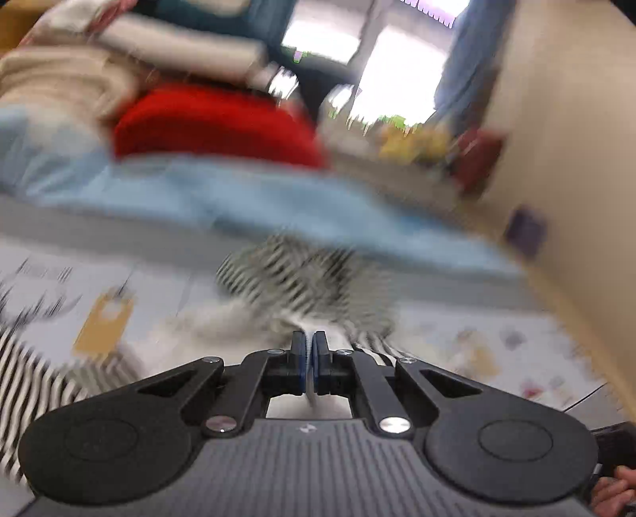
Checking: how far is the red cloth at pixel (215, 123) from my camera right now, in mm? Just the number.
567
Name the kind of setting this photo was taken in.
Indoors, in a room with windows
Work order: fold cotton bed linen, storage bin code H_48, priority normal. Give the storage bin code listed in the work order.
H_48
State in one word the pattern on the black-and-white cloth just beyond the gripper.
Striped
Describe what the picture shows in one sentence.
A black two-fingered gripper is in front of a crumpled striped and white cloth, with a pile of folded fabrics and bright windows blurred in the background.
